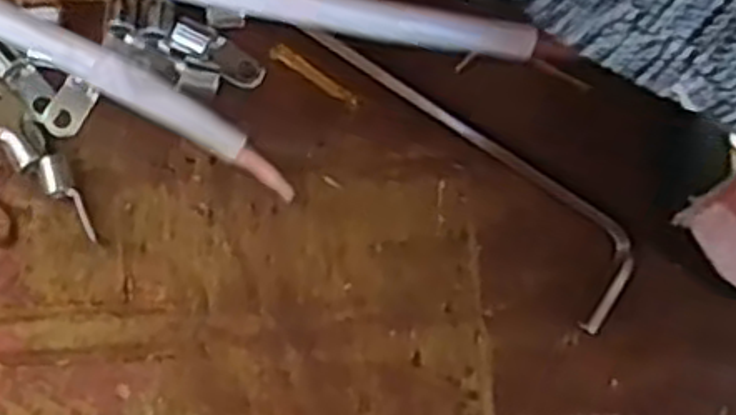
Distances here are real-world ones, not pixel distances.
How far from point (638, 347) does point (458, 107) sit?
93 mm

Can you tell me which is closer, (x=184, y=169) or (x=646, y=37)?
(x=646, y=37)

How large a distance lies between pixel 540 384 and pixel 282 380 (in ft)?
0.262

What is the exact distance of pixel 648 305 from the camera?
0.328 m

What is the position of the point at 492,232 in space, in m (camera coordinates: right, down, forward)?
(0.038, 0.008, 0.330)

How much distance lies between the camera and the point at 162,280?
1.031 ft

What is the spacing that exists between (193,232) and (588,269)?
12.4cm

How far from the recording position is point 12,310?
308 mm

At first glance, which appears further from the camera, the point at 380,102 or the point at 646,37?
the point at 380,102

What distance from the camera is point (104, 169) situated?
31.7cm

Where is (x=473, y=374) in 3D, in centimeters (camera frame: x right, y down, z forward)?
(3.2, 5.1, 32.2)

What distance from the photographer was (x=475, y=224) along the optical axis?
33.0cm

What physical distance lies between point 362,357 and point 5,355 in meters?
0.112

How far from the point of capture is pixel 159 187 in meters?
0.318

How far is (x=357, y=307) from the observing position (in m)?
0.319

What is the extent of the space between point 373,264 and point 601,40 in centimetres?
15.6

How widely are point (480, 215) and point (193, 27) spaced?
0.110 m

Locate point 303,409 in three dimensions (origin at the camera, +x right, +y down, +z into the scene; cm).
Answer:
(-2.1, 6.2, 31.4)

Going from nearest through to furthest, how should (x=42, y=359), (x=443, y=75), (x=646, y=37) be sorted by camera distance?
(x=646, y=37)
(x=42, y=359)
(x=443, y=75)

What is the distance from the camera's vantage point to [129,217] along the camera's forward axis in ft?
1.037

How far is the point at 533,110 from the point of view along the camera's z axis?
336 mm

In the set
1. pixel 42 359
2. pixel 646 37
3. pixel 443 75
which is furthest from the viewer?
pixel 443 75
